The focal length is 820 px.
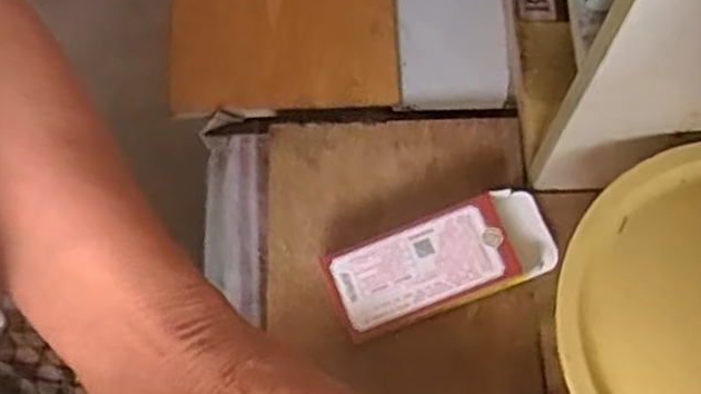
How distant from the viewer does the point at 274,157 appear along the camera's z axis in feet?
1.916

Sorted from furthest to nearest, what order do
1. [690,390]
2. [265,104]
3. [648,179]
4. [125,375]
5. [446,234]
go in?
[265,104]
[446,234]
[648,179]
[690,390]
[125,375]

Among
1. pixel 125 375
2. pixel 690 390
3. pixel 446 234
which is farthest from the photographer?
pixel 446 234

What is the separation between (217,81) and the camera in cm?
61.5

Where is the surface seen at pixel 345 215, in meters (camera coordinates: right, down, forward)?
(-0.003, 0.013, 0.568)

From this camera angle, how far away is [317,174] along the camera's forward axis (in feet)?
1.884

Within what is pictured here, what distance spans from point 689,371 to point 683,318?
1.11 inches

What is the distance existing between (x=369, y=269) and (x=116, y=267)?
271 mm

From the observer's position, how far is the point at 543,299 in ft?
1.770

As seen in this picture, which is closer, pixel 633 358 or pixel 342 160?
pixel 633 358

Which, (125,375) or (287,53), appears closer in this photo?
(125,375)

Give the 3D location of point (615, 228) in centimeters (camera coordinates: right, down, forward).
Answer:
(14.8, 1.8, 46.0)

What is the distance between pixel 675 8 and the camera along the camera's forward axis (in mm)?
362

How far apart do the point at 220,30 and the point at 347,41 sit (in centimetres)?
10.3

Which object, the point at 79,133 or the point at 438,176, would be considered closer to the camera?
the point at 79,133

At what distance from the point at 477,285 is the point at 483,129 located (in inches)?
4.64

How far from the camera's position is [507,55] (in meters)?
0.610

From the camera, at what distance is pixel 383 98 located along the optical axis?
608 millimetres

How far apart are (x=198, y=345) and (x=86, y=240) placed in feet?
0.174

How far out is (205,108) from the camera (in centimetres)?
61.0

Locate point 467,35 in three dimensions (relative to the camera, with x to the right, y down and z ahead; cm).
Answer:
(8.9, -12.3, 62.7)

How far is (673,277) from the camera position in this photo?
0.445 metres

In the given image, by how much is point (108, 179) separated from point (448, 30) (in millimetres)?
401
